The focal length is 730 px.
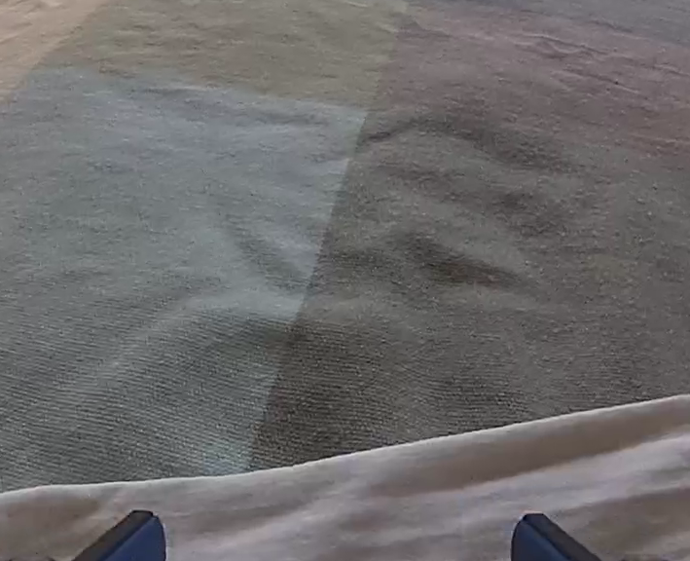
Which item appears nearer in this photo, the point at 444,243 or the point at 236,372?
the point at 236,372

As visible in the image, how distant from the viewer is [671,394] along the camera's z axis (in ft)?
0.669

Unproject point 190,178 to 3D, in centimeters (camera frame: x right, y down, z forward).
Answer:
(-5.9, -4.0, 27.3)

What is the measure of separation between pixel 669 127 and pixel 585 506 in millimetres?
206

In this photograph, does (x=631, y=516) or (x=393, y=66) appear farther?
(x=393, y=66)

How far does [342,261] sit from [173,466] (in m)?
0.090

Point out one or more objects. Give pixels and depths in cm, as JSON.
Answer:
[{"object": "garment", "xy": [445, 555], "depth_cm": 16.9}, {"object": "bed", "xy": [347, 135], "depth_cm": 29.4}]

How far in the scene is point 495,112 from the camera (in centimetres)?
30.8

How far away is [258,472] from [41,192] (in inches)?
6.06

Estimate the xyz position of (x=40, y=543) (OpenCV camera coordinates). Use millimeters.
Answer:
(-80, 68, 170)

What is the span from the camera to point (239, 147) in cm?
28.8

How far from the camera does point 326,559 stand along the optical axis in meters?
0.169

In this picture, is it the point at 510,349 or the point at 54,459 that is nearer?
the point at 54,459

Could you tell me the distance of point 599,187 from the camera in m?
0.274

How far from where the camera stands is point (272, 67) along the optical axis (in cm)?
33.5

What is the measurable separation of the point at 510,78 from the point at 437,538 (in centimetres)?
23.3

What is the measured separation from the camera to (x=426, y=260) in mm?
242

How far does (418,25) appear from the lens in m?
0.369
